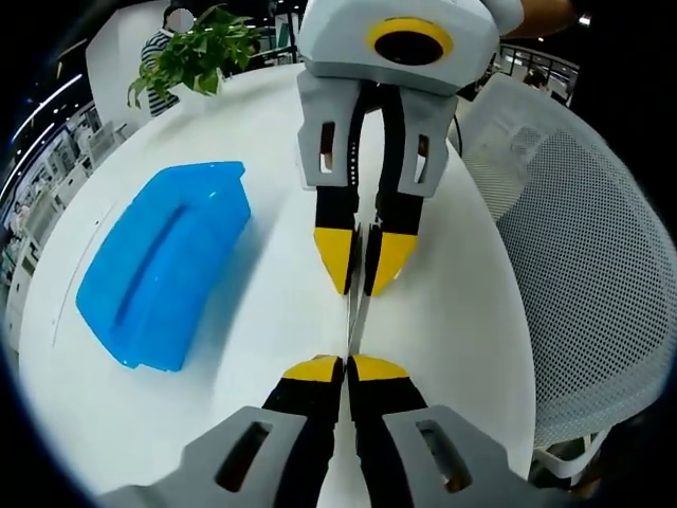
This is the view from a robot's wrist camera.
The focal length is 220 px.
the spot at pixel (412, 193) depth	4.5in
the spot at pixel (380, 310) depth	5.7in
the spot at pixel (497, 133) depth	9.4in
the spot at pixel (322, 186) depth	4.5in
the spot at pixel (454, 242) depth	7.0in
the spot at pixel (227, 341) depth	5.0in
